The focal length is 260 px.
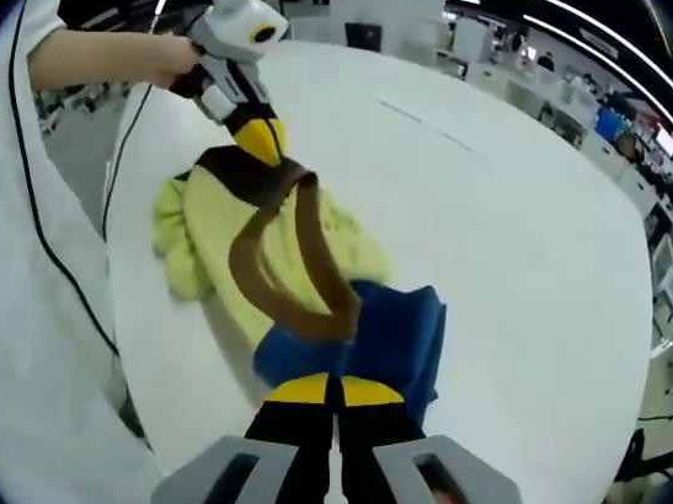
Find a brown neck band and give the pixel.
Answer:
(315, 255)

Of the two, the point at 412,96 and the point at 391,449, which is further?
the point at 412,96

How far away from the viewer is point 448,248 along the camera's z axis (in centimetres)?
25.1

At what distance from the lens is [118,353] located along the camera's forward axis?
165 millimetres

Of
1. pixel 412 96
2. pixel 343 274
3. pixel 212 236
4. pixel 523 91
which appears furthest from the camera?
pixel 523 91

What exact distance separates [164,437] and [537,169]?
67.3cm

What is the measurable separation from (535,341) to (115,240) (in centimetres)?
49.1

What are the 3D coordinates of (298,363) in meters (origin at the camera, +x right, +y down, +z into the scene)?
(-0.021, 0.061, 0.133)

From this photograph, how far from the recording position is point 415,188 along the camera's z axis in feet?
1.015

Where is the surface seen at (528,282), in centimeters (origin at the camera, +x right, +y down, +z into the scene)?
(20.9, 3.1, 22.8)

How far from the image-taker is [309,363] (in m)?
0.131

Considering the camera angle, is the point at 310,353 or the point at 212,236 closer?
the point at 310,353

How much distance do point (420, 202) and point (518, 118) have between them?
0.687 meters

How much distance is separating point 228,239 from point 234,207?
3.5cm

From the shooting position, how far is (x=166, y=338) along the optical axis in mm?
181

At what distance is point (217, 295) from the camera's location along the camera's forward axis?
0.690 ft

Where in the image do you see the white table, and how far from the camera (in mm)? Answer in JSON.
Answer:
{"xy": [524, 250], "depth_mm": 255}

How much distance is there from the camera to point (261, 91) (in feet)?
0.745

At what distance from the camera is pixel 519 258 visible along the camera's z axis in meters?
0.247
